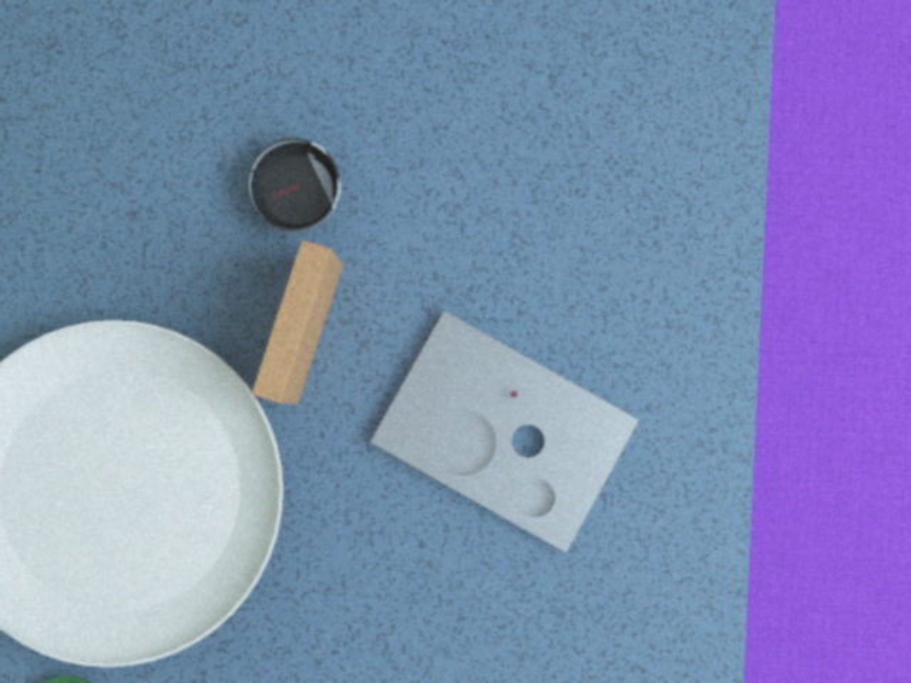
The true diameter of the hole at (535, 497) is 1.0 inches.
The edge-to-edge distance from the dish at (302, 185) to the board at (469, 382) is 3.7 inches.
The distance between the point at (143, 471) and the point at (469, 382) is 8.5 inches.
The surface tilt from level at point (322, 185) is 0°.
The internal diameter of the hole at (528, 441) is 0.8 inches.
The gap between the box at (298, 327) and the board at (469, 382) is 2.1 inches.
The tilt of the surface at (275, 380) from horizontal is 0°.
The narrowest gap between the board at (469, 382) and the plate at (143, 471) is 2.3 inches.
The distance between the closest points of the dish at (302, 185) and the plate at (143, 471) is 3.4 inches.
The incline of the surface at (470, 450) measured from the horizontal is 0°.
